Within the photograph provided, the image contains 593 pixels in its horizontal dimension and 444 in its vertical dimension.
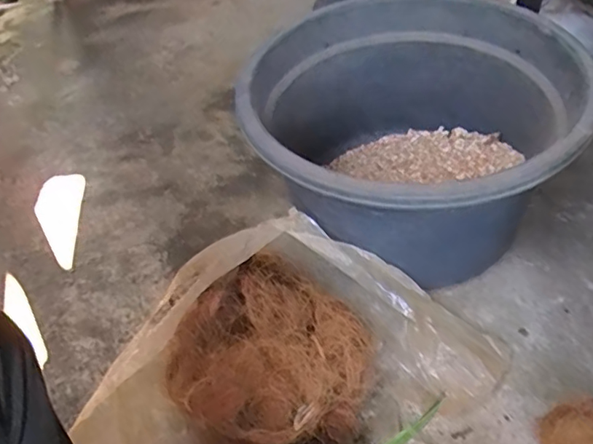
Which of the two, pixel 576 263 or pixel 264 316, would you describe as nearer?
pixel 264 316

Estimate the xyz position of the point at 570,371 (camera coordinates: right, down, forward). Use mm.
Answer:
(377, 206, 719)

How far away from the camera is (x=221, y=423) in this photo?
0.618 meters

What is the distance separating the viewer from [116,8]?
1.514 meters

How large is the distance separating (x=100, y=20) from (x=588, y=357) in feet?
4.745

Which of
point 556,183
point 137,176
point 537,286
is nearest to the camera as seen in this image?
point 537,286

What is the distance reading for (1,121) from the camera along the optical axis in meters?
1.271

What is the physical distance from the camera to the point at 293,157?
25.83 inches

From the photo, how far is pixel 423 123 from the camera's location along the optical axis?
102.5 cm

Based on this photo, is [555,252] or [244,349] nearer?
[244,349]

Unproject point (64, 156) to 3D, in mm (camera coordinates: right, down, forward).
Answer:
(-507, -142, 1148)

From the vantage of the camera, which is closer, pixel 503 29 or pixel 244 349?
pixel 244 349

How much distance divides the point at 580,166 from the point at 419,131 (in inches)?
11.67

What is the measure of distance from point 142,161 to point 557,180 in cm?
81.9

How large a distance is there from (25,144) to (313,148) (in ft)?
2.242

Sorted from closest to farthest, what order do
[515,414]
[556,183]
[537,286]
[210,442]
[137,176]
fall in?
1. [210,442]
2. [515,414]
3. [537,286]
4. [556,183]
5. [137,176]

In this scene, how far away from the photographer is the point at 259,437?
617 millimetres

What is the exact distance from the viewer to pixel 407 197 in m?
0.592

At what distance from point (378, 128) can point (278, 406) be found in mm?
613

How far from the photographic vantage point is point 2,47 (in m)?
1.453

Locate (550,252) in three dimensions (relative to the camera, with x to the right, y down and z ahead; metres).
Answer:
(0.413, 0.049, 0.847)

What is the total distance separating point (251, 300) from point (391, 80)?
1.648 ft

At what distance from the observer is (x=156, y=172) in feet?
3.570
